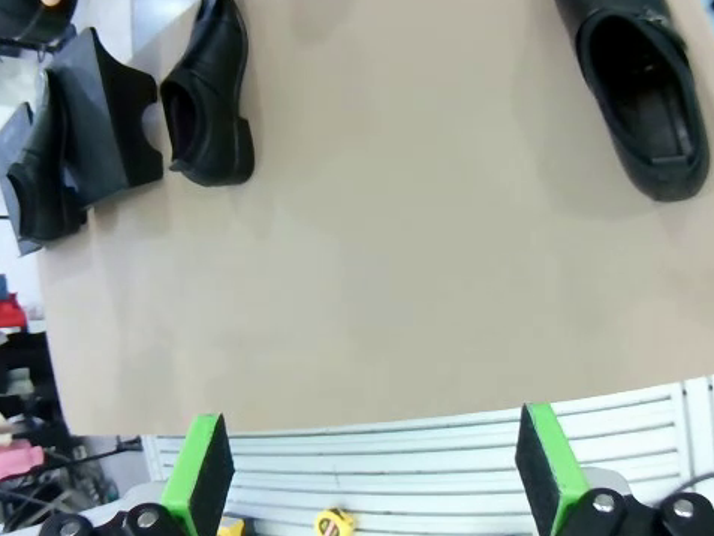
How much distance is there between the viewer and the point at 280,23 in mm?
601

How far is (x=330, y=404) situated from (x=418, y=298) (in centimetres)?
16.4

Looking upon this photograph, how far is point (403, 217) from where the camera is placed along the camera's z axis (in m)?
0.519

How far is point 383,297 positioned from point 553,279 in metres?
0.171

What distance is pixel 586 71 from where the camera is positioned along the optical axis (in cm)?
32.8

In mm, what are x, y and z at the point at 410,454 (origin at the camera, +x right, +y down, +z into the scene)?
(70, 245, 685)

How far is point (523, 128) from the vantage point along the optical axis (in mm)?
445

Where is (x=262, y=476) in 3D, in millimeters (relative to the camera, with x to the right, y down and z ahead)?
(-158, 349, 854)

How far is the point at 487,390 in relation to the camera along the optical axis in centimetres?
47.7

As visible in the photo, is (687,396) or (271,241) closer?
(687,396)

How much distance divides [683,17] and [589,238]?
0.206 metres

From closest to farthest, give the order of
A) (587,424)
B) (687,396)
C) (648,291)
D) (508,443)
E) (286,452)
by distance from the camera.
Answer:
(648,291), (687,396), (587,424), (508,443), (286,452)

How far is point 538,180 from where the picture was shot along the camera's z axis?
0.441m

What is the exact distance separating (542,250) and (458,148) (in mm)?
121

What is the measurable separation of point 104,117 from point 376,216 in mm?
431

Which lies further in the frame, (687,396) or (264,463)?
(264,463)

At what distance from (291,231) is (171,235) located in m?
0.227

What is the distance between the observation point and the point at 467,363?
488 mm

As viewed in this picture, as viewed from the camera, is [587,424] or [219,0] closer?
[587,424]

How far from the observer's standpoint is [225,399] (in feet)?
2.240

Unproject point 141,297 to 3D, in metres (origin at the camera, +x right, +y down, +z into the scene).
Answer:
(-0.328, 0.045, 0.783)

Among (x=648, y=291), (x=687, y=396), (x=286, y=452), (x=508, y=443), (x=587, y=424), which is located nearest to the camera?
(x=648, y=291)

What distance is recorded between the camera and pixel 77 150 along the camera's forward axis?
738 mm
